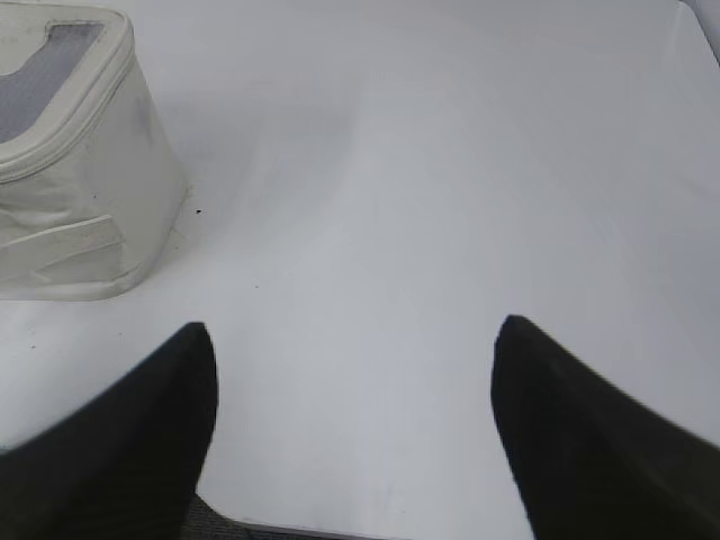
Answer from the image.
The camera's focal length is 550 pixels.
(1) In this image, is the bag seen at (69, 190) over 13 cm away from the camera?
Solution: Yep
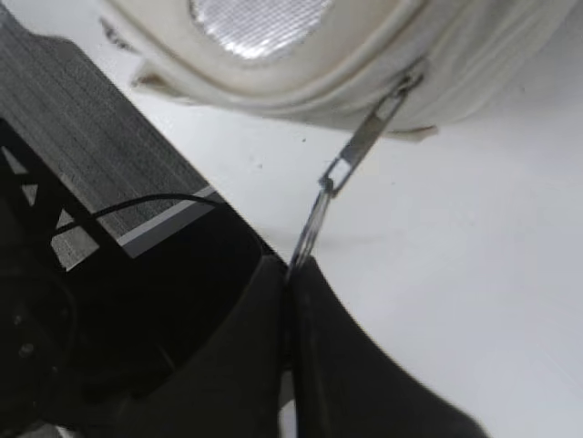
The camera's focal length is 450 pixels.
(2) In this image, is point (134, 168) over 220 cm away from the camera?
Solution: Nope
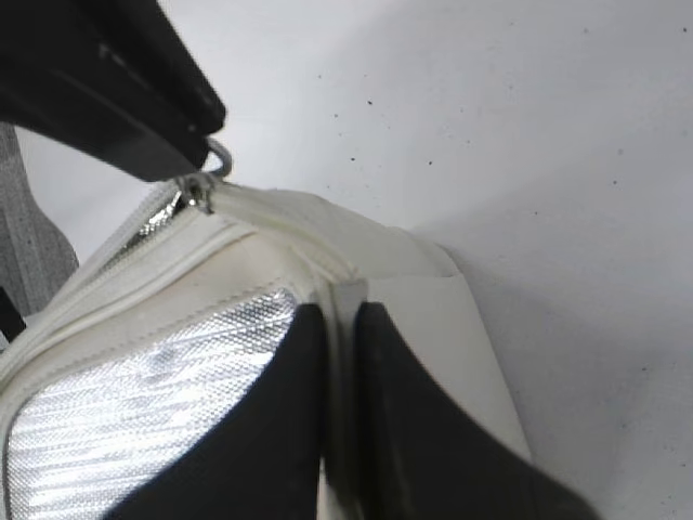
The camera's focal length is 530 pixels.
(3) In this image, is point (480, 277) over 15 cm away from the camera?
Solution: Yep
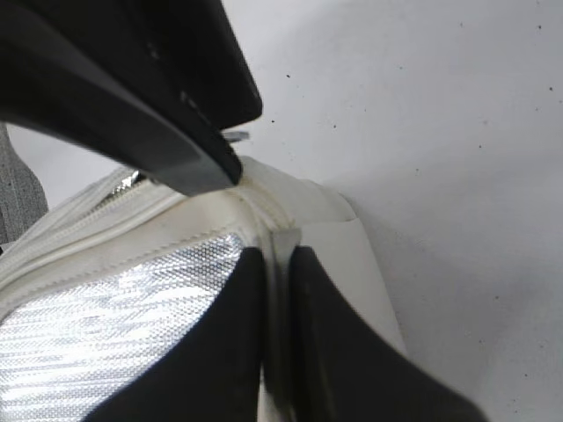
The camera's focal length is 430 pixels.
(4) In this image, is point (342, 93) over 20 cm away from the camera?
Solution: Yep
